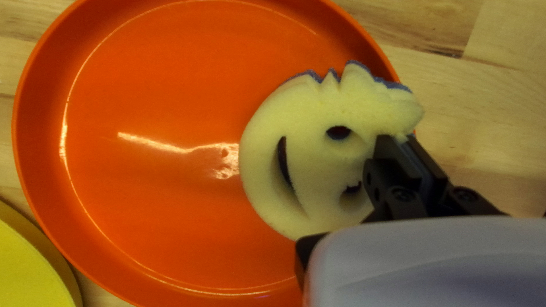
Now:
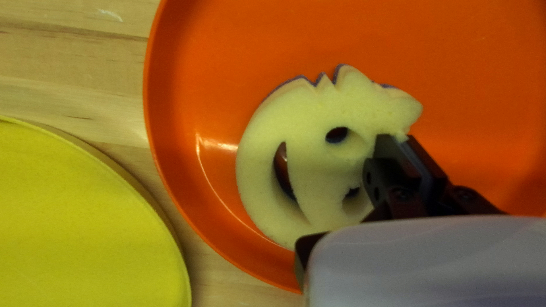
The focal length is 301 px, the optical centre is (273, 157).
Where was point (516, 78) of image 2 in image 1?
hidden
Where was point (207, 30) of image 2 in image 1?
[78, 95]
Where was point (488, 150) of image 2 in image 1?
hidden
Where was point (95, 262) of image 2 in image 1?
out of view
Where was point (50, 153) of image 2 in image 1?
out of view
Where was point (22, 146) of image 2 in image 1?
out of view
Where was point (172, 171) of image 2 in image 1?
[51, 215]
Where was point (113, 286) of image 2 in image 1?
out of view
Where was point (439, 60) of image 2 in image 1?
hidden
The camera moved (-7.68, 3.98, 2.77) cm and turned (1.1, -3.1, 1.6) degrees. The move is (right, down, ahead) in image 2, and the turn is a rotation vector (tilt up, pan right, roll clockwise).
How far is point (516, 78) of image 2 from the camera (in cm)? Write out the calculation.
Same point in image 1: hidden, so can't triangulate
Depth by eye ≈ 17.6 cm
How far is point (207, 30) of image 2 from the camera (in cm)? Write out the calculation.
Same point in image 1: (78, 95)
Lens distortion: small
Corrected for the turn = (78, 95) rotated by (-1.1, 3.1, -1.6) degrees = (99, 108)
Disparity in x = 99 − 207 = -108 px
Pixels from centre = 99 − 273 = -174 px
Depth = (focal length × move right − pixels from centre × move ahead) / disparity = (301 × (-7.68) − (-174) × 2.77) / (-108) = (-2311.68 − (-481.98)) / (-108) = -1829.7 / (-108) = 16.9 cm
